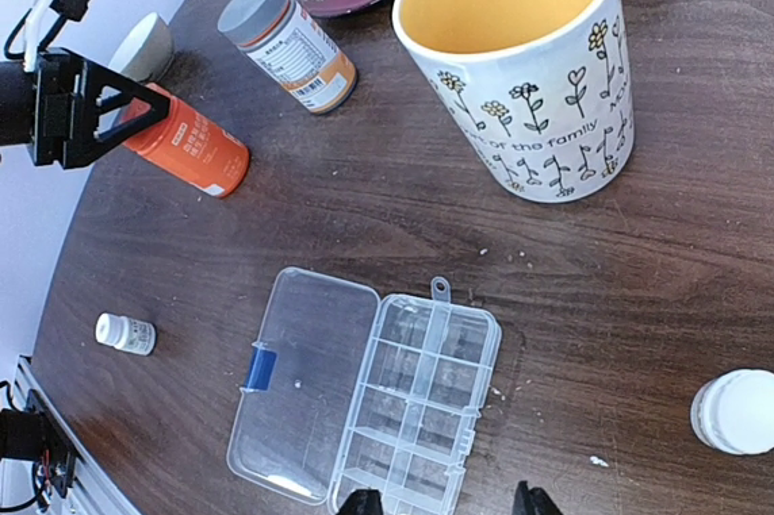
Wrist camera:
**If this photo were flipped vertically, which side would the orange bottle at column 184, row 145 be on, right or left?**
left

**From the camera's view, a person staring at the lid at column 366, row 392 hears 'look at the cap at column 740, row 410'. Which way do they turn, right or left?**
right

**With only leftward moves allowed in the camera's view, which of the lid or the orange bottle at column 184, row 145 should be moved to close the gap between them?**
the lid

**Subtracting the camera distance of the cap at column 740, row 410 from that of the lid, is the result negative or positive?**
positive

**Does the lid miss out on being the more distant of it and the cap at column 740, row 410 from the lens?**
no

